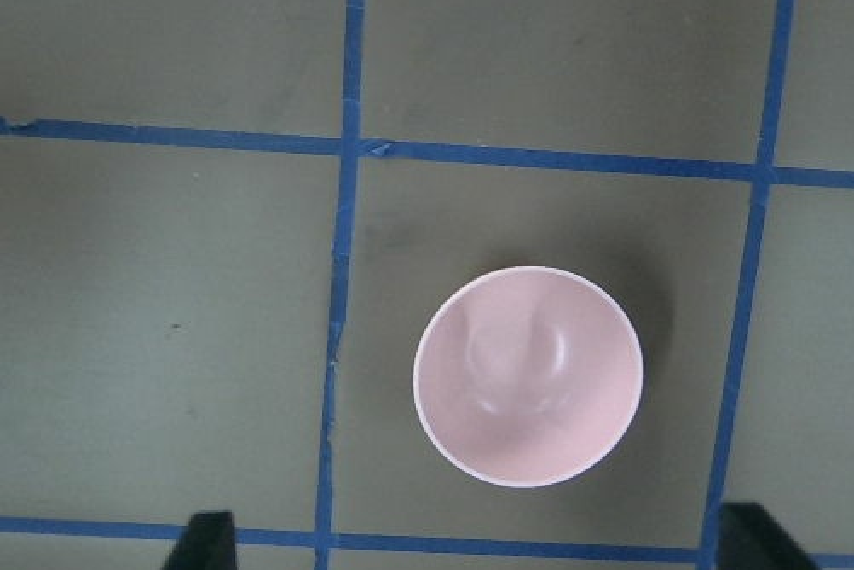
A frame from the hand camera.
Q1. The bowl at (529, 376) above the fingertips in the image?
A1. Yes.

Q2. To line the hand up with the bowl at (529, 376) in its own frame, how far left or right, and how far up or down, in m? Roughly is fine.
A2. Right 0.05 m, down 0.05 m.

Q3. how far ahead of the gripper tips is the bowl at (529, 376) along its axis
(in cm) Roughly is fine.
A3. 30 cm.

